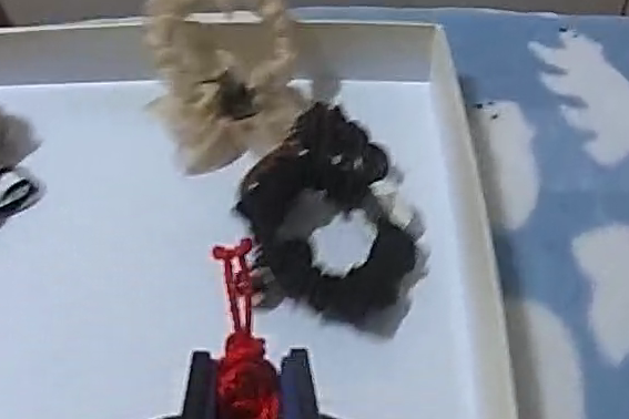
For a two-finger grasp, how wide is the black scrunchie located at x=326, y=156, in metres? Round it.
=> 0.07 metres
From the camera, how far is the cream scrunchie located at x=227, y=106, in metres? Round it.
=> 0.29 metres
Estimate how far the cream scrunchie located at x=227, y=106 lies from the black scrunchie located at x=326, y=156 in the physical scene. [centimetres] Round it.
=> 5 centimetres
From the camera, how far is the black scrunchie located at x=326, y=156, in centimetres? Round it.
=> 26 centimetres
